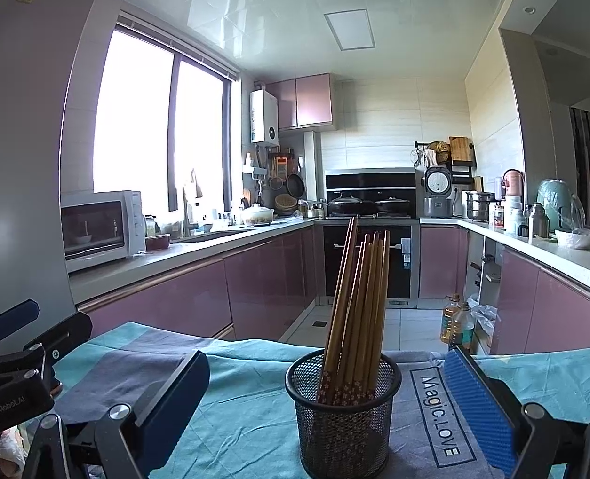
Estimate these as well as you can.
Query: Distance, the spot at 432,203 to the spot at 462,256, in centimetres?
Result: 52.8 cm
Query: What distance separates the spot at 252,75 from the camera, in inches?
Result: 99.7 in
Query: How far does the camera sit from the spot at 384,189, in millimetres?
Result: 2609 mm
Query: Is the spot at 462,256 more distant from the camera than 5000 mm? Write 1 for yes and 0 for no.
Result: 0
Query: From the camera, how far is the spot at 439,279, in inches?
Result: 87.5 in
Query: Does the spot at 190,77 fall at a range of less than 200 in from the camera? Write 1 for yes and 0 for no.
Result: 1
